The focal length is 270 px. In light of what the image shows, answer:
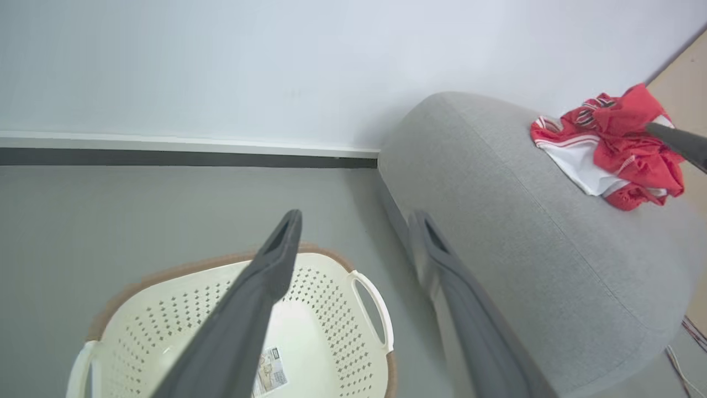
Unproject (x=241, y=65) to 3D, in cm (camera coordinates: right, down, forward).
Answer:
(-18.5, -20.9, 44.6)

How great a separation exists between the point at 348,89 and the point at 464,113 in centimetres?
23.7

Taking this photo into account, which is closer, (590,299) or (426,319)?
(590,299)

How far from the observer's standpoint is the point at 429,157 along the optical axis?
49.6 cm

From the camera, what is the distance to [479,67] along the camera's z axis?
0.656 m

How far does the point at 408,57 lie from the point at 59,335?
2.325ft

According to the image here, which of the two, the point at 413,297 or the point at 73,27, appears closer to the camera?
the point at 73,27

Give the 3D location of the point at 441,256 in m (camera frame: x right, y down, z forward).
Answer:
(0.029, 0.021, 0.089)

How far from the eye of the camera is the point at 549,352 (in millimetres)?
336

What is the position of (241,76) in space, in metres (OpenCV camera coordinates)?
(-0.190, -0.197, 0.458)

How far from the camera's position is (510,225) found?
0.385m

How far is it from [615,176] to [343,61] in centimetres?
47.9

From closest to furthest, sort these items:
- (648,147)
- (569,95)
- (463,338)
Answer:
(463,338) → (648,147) → (569,95)

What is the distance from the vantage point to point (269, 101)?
51.8 cm

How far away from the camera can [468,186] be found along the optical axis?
43.7 centimetres

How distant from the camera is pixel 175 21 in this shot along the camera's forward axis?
36.4 centimetres

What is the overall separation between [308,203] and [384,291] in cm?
24.9

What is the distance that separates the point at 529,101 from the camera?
2.733 ft

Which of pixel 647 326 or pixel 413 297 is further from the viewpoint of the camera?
pixel 413 297

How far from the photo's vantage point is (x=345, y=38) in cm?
48.0

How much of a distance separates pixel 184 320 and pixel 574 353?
1.614 ft

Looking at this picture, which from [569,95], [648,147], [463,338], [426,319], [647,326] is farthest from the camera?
[569,95]
